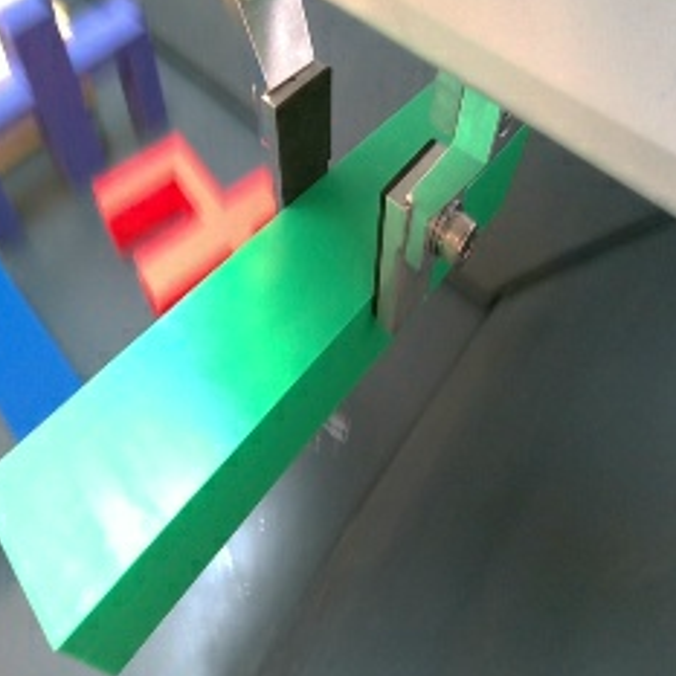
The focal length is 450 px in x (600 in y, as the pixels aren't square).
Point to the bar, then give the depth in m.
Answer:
(221, 416), 0.118 m

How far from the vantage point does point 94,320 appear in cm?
30.1

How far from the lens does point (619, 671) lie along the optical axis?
0.439 ft

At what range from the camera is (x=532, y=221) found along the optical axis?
29.9cm

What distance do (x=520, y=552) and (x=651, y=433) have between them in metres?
0.063

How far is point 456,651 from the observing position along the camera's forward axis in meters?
0.163

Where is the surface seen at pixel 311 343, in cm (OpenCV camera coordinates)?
(-0.7, 0.1, 12.6)

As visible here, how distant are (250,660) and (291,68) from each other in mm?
201

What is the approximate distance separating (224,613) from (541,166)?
27.3 cm

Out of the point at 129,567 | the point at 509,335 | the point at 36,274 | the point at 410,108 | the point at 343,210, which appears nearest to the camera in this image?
the point at 129,567

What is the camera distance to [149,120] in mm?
383

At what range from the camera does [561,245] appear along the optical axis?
0.293 metres

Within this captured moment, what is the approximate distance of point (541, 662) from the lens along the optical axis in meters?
0.146

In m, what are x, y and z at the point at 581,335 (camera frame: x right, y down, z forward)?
(0.129, -0.001, 0.244)

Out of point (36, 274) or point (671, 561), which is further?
point (36, 274)

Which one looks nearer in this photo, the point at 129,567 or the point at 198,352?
the point at 129,567

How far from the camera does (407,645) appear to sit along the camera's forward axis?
175 mm

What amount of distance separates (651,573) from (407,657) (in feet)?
0.282
